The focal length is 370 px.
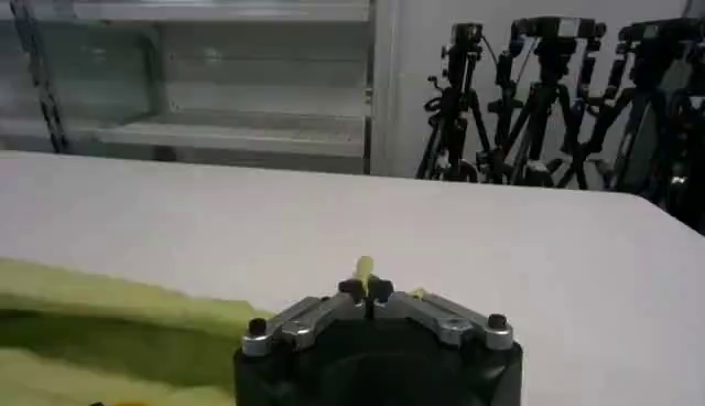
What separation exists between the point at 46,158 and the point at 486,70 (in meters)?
1.40

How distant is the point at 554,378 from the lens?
0.25 m

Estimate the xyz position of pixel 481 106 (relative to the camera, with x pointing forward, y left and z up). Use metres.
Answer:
(1.434, -0.493, 0.407)

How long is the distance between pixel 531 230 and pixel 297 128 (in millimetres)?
946

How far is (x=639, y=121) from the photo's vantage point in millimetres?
1048

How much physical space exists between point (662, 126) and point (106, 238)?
52.23 inches

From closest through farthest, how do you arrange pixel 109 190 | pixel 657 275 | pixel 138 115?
pixel 657 275 → pixel 109 190 → pixel 138 115

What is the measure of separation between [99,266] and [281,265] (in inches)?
7.23

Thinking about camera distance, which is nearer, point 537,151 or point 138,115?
point 537,151

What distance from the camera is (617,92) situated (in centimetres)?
118.2

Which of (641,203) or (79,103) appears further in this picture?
(79,103)

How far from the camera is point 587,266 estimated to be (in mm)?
381

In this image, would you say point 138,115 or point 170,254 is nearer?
point 170,254

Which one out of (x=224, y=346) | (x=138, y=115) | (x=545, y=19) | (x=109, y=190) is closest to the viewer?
(x=224, y=346)

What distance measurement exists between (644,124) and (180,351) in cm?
130.4

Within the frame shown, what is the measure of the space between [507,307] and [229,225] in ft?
1.07

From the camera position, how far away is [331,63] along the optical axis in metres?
1.35

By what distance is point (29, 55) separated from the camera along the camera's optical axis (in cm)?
102.0

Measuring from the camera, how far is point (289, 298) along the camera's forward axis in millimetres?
326

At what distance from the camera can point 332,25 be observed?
1.29m

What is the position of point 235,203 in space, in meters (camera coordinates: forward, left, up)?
(0.515, 0.172, 0.009)

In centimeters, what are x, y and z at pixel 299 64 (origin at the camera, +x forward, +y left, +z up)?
(136.6, 21.7, 54.4)

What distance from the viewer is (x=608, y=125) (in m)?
1.17
